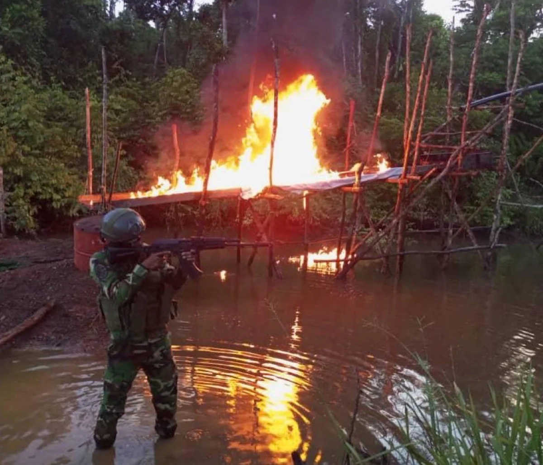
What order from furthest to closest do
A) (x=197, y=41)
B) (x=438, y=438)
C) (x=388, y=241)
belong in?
(x=197, y=41), (x=388, y=241), (x=438, y=438)

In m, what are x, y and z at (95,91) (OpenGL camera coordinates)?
(-6.37, 5.10, -19.67)

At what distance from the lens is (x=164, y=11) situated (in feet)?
85.1

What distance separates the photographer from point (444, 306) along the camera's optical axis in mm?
9500

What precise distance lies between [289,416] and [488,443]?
8.14 ft

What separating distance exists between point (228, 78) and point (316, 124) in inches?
233

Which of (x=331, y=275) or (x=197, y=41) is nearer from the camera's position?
(x=331, y=275)

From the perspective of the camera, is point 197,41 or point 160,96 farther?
point 197,41

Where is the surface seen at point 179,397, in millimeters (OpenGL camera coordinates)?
(-904, -1632, -5359)

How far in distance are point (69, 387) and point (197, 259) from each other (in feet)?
11.2

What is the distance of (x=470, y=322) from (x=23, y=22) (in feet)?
54.6

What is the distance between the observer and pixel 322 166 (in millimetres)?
15156

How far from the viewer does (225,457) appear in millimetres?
4285

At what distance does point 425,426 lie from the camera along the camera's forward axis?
254 cm

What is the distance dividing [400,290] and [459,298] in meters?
1.10

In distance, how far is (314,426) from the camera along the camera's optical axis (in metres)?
4.86

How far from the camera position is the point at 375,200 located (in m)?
17.9

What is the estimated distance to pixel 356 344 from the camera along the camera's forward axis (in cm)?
729

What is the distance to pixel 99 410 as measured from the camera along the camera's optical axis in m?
4.15

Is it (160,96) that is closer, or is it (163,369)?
(163,369)

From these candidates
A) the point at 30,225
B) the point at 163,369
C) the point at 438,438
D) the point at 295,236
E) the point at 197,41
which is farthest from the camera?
the point at 197,41

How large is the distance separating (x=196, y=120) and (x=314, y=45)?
4.48 metres

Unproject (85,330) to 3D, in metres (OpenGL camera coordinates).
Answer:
(-2.44, -1.29, -7.12)
